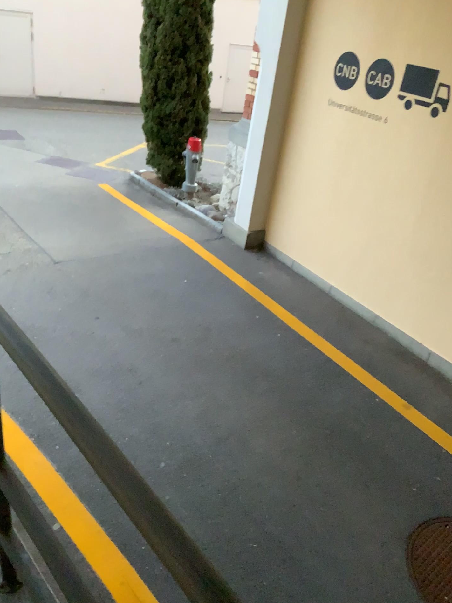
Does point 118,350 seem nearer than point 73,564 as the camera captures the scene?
No

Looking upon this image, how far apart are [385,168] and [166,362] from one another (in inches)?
101

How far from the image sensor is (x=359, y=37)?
15.0ft

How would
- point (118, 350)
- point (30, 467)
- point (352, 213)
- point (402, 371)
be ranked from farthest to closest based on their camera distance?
point (352, 213) > point (402, 371) > point (118, 350) > point (30, 467)

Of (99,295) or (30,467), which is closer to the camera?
(30,467)

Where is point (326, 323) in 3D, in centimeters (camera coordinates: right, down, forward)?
(92, 20, 469)

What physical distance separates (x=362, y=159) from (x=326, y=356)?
74.9 inches

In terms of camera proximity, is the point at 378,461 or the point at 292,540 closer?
the point at 292,540

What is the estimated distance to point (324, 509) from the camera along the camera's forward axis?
291 centimetres

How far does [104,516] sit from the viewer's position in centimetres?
260

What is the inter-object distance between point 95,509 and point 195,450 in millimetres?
742

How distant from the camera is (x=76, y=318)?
4203 millimetres

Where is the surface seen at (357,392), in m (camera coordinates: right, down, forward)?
(1.00, 0.70, 3.89)

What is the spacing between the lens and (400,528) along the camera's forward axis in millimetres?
2879

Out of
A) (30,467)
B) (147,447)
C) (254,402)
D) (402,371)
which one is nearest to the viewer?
(30,467)

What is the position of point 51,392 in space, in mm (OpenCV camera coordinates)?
(-268, 141, 785)

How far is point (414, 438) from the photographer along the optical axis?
11.6ft

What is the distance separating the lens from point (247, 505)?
9.38ft

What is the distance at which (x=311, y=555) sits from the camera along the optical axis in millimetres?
2655

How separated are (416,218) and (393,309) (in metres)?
0.87

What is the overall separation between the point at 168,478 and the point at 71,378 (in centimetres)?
107

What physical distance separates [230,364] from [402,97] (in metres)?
2.63

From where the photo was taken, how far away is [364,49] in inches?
178
